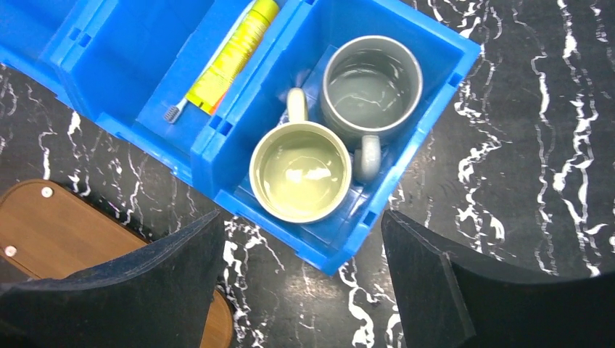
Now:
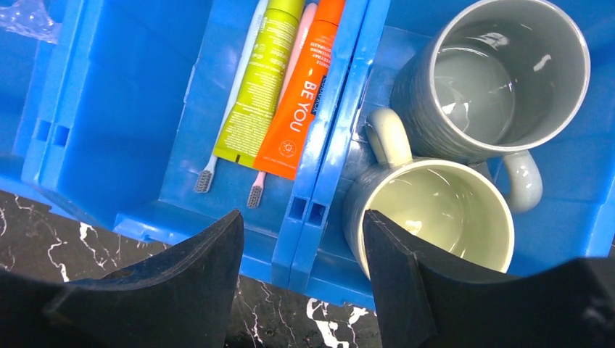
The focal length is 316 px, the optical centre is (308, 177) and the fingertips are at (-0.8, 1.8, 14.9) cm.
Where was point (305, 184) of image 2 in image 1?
[224, 108]
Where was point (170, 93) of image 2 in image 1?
[168, 47]
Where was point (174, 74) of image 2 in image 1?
[176, 35]
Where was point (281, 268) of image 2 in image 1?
[195, 155]
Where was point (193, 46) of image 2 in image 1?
[194, 21]
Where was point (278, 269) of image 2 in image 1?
[193, 159]
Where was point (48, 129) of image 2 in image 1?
[78, 34]
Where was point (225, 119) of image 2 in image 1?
[201, 75]
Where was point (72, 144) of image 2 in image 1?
[90, 50]
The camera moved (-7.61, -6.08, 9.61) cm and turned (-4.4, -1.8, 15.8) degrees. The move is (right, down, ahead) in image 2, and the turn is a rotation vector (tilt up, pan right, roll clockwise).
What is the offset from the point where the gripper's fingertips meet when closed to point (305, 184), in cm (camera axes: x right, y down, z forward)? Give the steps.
Match in image 1: (224, 108)
Lens distortion: small
With the camera's turn undone = (224, 108) rotated by (4.4, 1.8, -15.8) degrees = (214, 108)
Shift in x = 214 - 305 = -91 px
Pixels from centre = 214 - 308 = -94 px
Depth = (focal length · move right - pixels from centre · move ahead) / shift = (316 · (-7.61) - (-94) · 9.61) / (-91) = (-2404.76 - (-903.34)) / (-91) = -1501.42 / (-91) = 16.5 cm
Right of the camera = (x - centre x) · depth / focal length = (305 - 308) · 16.5 / 316 = -0.2 cm
Down from the camera = (y - centre y) · depth / focal length = (184 - 177) · 16.5 / 316 = 0.4 cm
Offset = (right, down, depth) - fingertips = (-0.2, 0.4, 16.5) - (-0.8, 1.8, 14.9) = (0.6, -1.4, 1.6) cm
Between the fingers? no
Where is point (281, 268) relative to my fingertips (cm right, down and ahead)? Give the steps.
Match in image 1: (195, 155)
Lens distortion: small
With the camera's turn undone = (195, 155) rotated by (4.4, 1.8, -15.8) degrees = (200, 161)
Shift in y = 161 - 268 = -107 px
Pixels from centre = 161 - 177 = -16 px
Depth = (focal length · move down - pixels from centre · move ahead) / shift = (316 · (-6.08) - (-16) · 9.61) / (-107) = (-1921.28 - (-153.76)) / (-107) = -1767.52 / (-107) = 16.5 cm
Right of the camera = (x - centre x) · depth / focal length = (281 - 308) · 16.5 / 316 = -1.4 cm
Down from the camera = (y - centre y) · depth / focal length = (268 - 177) · 16.5 / 316 = 4.8 cm
Offset = (right, down, depth) - fingertips = (-1.4, 4.8, 16.5) - (-0.8, 1.8, 14.9) = (-0.6, 3.0, 1.6) cm
Between the fingers? no
